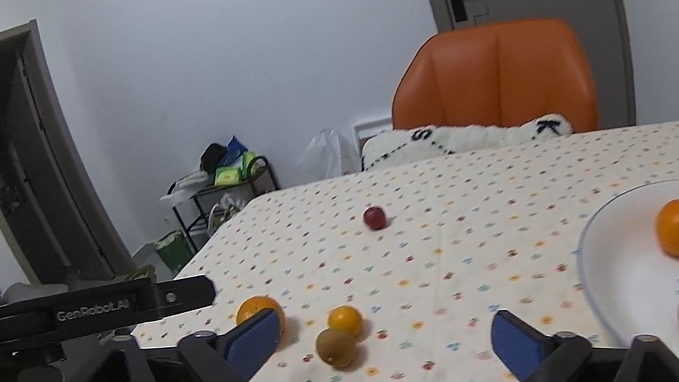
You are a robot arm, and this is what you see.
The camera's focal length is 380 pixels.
Prompt: How wide is the kiwi at (335, 346), for grasping purposes? Reply in plain English.
Response: I'd say 28 millimeters.

Prompt: how far between the small yellow fruit at (347, 319) and the red fruit at (374, 216)
Reply in plain English.
Response: Around 149 millimeters.

Prompt: Need the farther of the red fruit at (374, 216) and the small yellow fruit at (347, 319) from the camera. Reply in plain English.
Response: The red fruit lies farther out.

